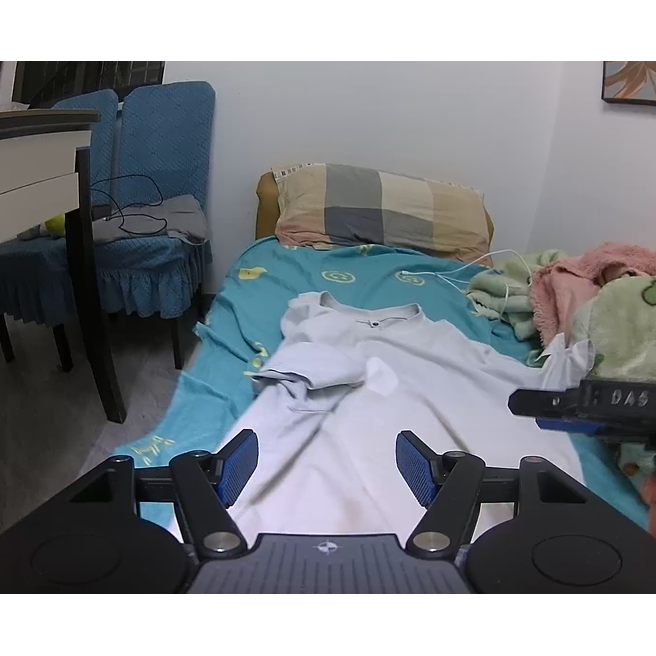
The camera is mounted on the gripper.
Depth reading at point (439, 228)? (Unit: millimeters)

~1045 mm

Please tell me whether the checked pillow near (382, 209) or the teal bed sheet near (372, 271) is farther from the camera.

The checked pillow

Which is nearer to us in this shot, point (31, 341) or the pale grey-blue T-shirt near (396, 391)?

The pale grey-blue T-shirt near (396, 391)

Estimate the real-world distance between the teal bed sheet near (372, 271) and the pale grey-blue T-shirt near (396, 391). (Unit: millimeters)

~475 mm

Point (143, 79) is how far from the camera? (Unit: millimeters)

~1006 mm

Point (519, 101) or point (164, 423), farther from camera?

Point (519, 101)

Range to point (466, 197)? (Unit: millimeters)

~1119 mm

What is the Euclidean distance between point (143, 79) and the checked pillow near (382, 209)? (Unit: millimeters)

~1072 mm

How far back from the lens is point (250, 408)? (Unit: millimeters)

~352 mm

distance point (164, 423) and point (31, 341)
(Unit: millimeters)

~1169 mm

